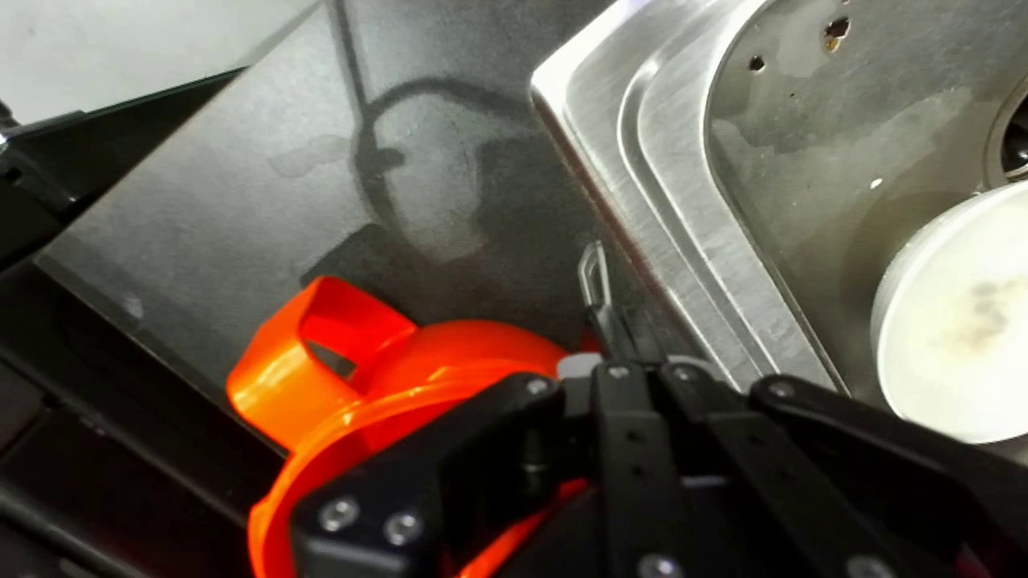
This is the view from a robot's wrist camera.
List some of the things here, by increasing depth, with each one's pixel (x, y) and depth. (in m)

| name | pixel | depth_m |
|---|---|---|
| orange plastic pitcher | [336, 376] | 0.173 |
| stainless steel sink | [763, 165] | 0.368 |
| white bowl | [949, 320] | 0.379 |

